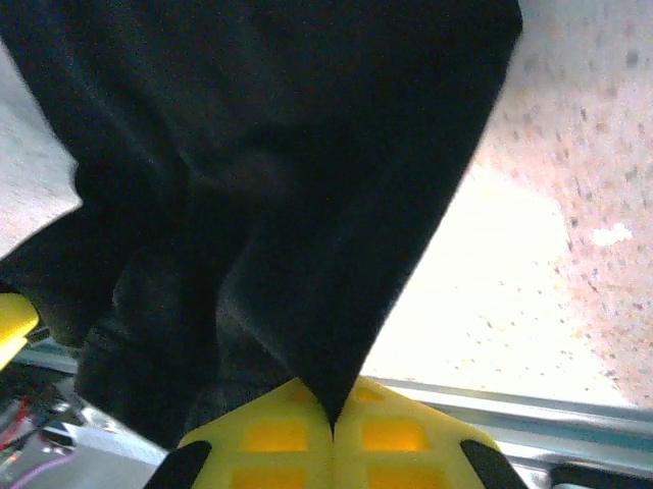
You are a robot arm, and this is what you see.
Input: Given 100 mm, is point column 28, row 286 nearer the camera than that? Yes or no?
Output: No
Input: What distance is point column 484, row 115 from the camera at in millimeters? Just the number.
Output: 137
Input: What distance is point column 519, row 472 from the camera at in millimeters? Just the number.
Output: 229
